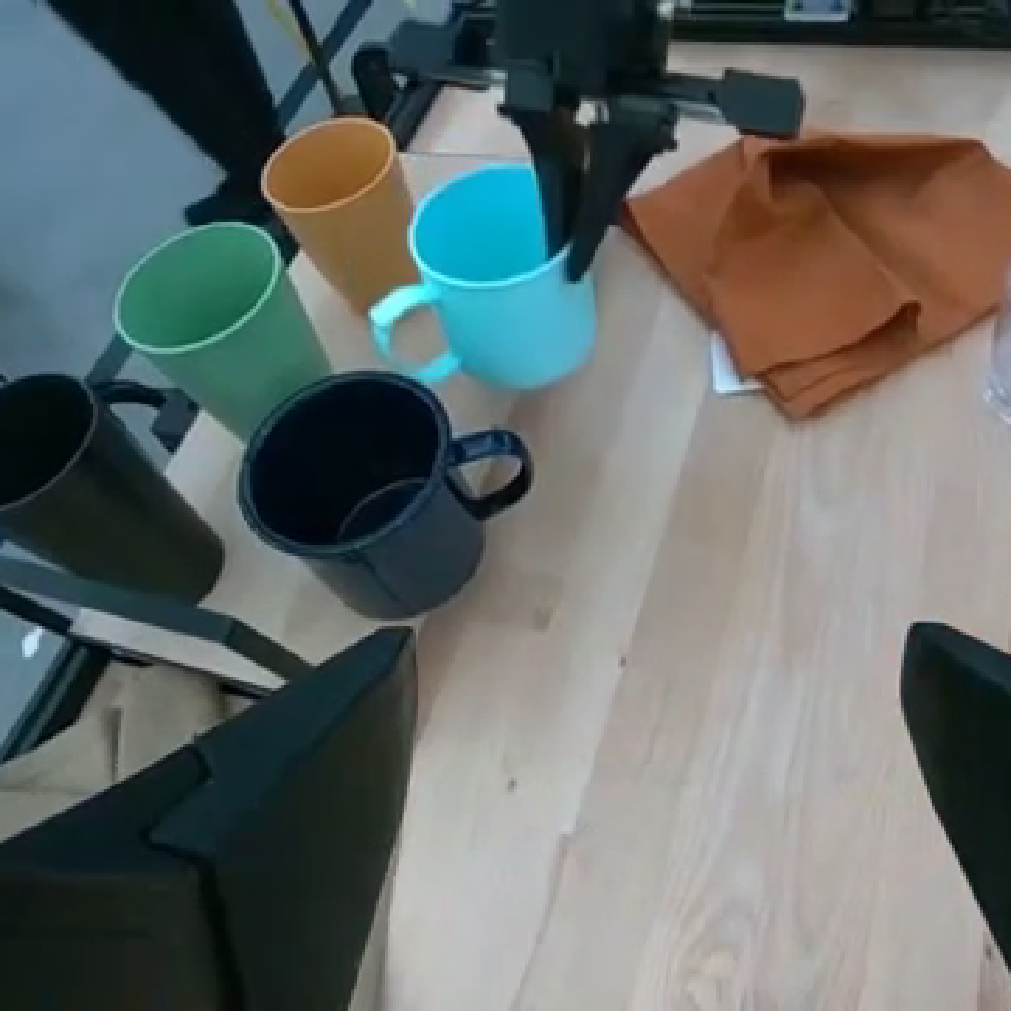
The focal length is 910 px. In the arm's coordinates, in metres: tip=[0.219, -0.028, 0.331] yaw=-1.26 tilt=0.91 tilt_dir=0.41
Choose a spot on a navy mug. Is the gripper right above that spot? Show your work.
Navy mug: at (360, 504)
Going straight down, the gripper lands at: (704, 964)
Offset right in the image ≈ -0.169 m
Offset up in the image ≈ 0.221 m
Image right, in the arm's axes = (cos(yaw), sin(yaw)) = (cos(-1.26), sin(-1.26)) = (0.306, -0.952)
Image up, in the arm's axes = (-sin(yaw), cos(yaw)) = (0.952, 0.306)
Move = offset right × image right + offset up × image up = -0.169 × (0.306, -0.952) + 0.221 × (0.952, 0.306) = (0.159, 0.229) m
Goal = tip + move = (0.219, -0.028) + (0.159, 0.229) = (0.378, 0.201) m
Length of the move = √(0.159² + 0.229²) = 0.279 m
Lined up (within 0.02 m)? 0.279 ≥ 0.02, so no
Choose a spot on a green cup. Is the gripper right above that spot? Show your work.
Green cup: at (223, 271)
Going straight down, the gripper lands at: (704, 964)
Offset right in the image ≈ -0.227 m
Offset up in the image ≈ 0.314 m
Image right, in the arm's axes = (cos(yaw), sin(yaw)) = (cos(-1.26), sin(-1.26)) = (0.306, -0.952)
Image up, in the arm's axes = (-sin(yaw), cos(yaw)) = (0.952, 0.306)
Move = offset right × image right + offset up × image up = -0.227 × (0.306, -0.952) + 0.314 × (0.952, 0.306) = (0.229, 0.312) m
Goal = tip + move = (0.219, -0.028) + (0.229, 0.312) = (0.448, 0.284) m
Length of the move = √(0.229² + 0.312²) = 0.387 m
Lined up (within 0.02 m)? 0.387 ≥ 0.02, so no
